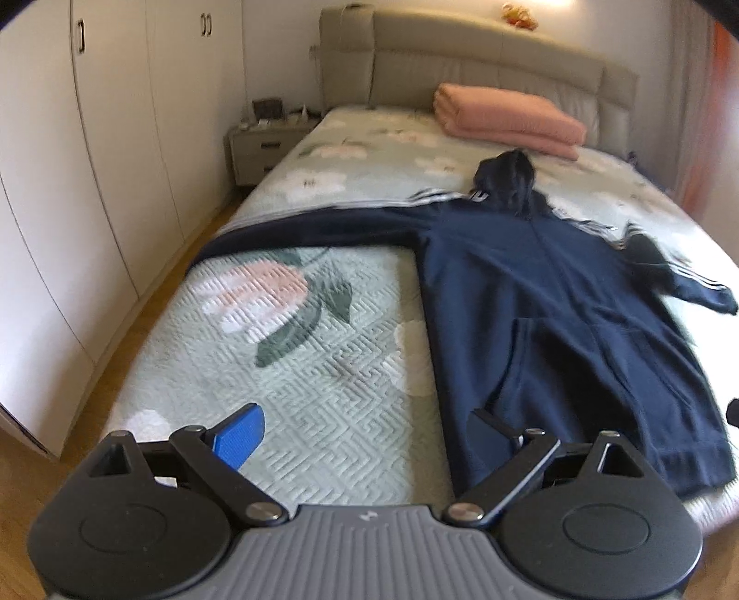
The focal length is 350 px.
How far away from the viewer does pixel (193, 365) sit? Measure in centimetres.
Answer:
Approximately 37.7 centimetres.
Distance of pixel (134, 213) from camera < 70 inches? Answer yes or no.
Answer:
Yes.
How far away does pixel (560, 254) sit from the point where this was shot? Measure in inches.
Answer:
Approximately 22.0 inches.
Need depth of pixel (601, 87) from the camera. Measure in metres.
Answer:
Approximately 1.256 metres.
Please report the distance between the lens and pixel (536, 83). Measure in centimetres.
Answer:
Approximately 133.6 centimetres.
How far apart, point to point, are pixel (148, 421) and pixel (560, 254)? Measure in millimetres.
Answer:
Approximately 694 millimetres.
